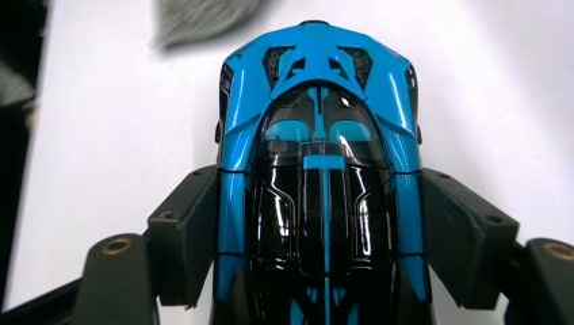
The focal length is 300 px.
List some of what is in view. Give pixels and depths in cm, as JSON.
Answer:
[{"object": "blue toy car", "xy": [318, 136], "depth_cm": 8.2}]

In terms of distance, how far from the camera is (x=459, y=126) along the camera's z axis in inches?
5.17

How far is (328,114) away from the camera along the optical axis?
8.4 centimetres

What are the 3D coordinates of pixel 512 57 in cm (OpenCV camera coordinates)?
(11.2, -5.2, 14.4)

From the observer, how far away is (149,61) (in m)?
0.151

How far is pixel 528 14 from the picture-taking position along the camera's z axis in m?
0.154

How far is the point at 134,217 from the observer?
12.0cm

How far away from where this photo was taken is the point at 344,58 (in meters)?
0.089

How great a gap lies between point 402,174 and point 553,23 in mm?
147

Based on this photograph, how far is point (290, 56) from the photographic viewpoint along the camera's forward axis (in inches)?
3.55

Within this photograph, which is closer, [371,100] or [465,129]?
[371,100]

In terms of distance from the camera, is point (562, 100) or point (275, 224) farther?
point (562, 100)

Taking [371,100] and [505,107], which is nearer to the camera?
[371,100]

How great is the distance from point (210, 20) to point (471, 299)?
155mm

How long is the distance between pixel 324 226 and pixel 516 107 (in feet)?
0.397

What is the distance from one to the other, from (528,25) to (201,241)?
190 mm

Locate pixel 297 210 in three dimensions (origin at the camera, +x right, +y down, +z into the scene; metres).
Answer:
(0.003, 0.012, 0.076)

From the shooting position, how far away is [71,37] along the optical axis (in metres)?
0.160
